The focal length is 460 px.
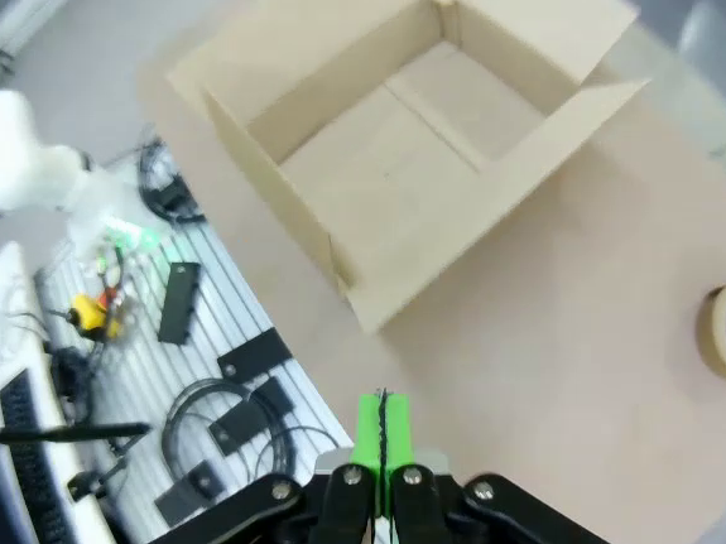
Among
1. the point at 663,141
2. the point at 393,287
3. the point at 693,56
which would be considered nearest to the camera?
the point at 393,287

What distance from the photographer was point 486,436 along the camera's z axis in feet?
1.55

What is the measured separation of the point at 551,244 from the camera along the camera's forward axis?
510 mm

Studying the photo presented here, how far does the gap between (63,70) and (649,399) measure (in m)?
3.43

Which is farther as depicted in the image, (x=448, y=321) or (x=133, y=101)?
(x=133, y=101)

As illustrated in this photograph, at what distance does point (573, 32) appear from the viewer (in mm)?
431

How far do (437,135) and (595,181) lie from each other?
21.4 centimetres

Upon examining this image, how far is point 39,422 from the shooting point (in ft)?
2.40

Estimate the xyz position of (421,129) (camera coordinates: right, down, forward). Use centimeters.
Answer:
(7.8, -19.2, 58.9)

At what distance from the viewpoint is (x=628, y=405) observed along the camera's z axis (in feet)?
1.45

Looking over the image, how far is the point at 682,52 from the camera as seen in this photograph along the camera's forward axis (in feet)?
4.66

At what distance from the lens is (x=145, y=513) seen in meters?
0.70

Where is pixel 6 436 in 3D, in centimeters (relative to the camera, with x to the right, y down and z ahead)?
(-41.6, 18.6, 38.9)

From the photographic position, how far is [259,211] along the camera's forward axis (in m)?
0.62

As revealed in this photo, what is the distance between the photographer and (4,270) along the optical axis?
0.87 m

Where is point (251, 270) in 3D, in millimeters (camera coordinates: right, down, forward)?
(-148, -2, 597)

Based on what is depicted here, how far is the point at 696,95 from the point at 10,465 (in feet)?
8.09

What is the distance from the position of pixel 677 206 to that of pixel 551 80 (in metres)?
0.23

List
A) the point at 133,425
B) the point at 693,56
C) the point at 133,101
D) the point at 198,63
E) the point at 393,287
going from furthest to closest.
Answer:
the point at 133,101 > the point at 693,56 > the point at 133,425 > the point at 198,63 > the point at 393,287

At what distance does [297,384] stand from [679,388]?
541mm

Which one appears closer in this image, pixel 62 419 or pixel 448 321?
pixel 448 321

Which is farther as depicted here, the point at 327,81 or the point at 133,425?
the point at 133,425

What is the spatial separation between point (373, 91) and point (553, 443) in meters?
0.52
